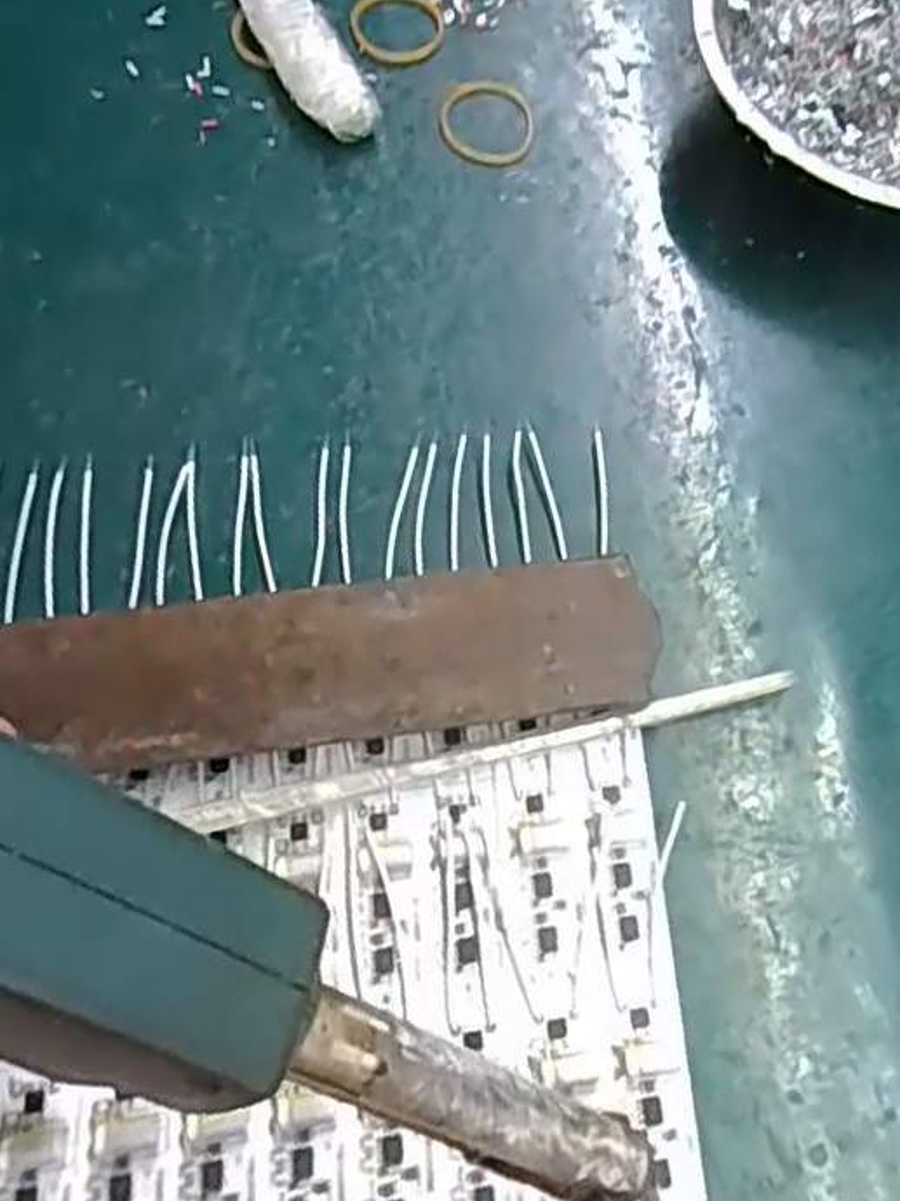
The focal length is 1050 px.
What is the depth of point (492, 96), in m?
0.31
